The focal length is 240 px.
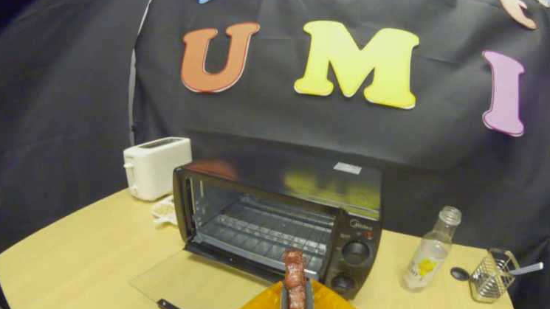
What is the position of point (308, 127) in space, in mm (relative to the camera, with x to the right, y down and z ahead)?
(99, -93, 712)

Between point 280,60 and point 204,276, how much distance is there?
692 millimetres

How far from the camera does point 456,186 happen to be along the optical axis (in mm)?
550

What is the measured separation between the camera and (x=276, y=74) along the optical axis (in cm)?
71.4

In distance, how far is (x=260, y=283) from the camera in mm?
365

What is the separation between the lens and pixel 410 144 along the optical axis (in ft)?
1.975

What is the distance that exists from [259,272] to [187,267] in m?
0.153

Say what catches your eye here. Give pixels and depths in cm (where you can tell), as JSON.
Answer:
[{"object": "white toaster", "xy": [154, 167], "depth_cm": 60.5}, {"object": "clear bottle", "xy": [431, 253]}, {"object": "black electric oven", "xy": [291, 178], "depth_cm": 38.3}, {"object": "wire basket", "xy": [492, 276]}]

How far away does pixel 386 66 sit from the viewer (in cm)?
59.9

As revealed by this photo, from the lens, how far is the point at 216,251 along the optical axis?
16.11 inches

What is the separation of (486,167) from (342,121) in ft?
1.567

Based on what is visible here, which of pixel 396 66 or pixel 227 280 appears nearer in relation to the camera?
pixel 227 280

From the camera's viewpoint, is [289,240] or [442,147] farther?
[442,147]

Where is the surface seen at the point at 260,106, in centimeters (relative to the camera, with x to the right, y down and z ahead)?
(-4.6, -17.5, 74.6)

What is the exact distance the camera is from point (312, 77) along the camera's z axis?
2.249ft

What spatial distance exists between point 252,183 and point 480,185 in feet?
2.195

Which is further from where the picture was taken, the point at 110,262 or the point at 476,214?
the point at 476,214

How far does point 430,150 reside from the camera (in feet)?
1.889
